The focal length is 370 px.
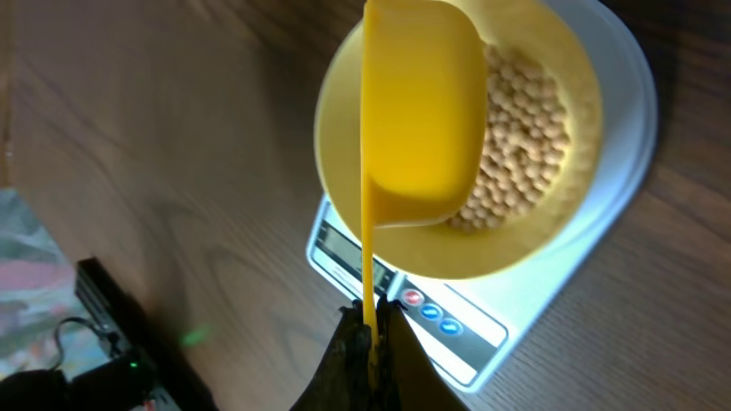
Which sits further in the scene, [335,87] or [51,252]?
[51,252]

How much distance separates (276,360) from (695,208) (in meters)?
0.327

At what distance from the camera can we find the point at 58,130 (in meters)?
0.548

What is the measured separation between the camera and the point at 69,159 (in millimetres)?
543

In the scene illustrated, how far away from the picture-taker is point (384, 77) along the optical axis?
86mm

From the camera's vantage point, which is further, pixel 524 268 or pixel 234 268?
pixel 234 268

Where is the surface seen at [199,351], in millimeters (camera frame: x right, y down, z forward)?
(-184, 167, 418)

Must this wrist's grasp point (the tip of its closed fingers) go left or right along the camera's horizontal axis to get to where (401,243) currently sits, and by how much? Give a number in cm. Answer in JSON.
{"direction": "right", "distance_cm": 1.9}

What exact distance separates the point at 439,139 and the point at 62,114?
0.648 meters

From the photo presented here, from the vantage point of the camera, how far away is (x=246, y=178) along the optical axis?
1.107ft

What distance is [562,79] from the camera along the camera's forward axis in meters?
0.148

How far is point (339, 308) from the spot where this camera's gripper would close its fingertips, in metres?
0.207

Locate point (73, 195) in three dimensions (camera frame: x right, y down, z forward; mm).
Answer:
(-431, -12, 549)

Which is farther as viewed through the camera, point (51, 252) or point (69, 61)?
point (51, 252)

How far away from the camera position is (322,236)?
27.3 centimetres

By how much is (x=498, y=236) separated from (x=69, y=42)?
60.8 cm

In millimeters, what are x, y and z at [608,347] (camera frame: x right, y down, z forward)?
(132, 77, 197)

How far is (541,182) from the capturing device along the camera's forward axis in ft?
0.540

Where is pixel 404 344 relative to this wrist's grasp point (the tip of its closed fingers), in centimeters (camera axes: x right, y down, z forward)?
(0.9, -0.7, -2.1)

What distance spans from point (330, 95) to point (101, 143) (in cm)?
44.8

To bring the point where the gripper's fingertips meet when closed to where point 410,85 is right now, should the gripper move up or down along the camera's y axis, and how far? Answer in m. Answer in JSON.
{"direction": "up", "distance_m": 0.063}

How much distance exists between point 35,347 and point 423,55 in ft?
4.276

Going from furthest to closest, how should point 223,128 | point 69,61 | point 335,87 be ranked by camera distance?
point 69,61
point 223,128
point 335,87

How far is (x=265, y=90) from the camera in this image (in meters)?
0.310

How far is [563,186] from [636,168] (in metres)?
0.038

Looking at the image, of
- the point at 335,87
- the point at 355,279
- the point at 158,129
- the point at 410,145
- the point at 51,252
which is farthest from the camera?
the point at 51,252

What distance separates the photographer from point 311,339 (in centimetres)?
31.9
